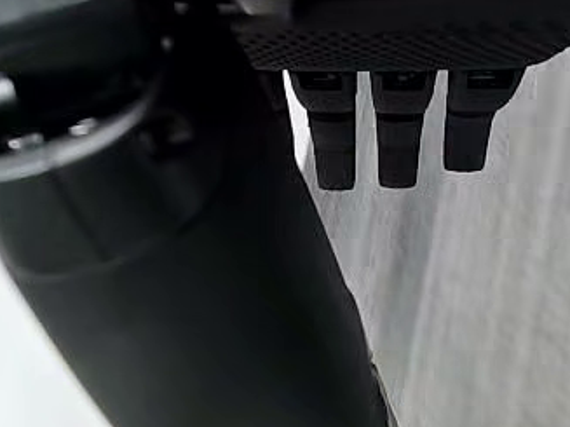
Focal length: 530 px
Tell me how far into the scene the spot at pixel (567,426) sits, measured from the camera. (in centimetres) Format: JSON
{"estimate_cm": 55.9}
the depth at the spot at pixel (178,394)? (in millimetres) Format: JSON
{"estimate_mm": 63}
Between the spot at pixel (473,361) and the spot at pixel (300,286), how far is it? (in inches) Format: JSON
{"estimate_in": 26.9}
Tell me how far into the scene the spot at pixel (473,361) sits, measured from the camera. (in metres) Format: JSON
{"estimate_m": 0.670}
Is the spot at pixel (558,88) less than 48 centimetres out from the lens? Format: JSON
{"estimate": false}
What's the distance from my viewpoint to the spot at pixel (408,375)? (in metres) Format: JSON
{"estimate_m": 0.754}
